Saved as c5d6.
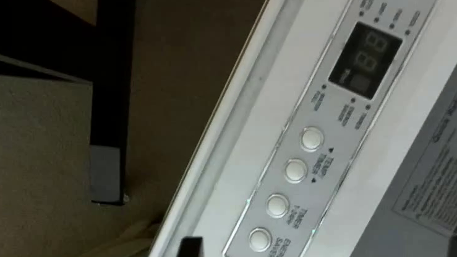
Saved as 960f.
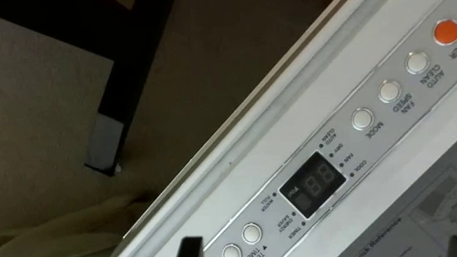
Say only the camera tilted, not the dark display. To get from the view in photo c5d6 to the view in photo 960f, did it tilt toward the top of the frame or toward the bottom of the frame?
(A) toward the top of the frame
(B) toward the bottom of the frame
(A) toward the top of the frame
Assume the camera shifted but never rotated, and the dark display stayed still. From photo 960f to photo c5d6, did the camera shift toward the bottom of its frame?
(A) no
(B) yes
(B) yes
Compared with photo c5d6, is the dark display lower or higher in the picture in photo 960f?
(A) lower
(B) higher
(A) lower
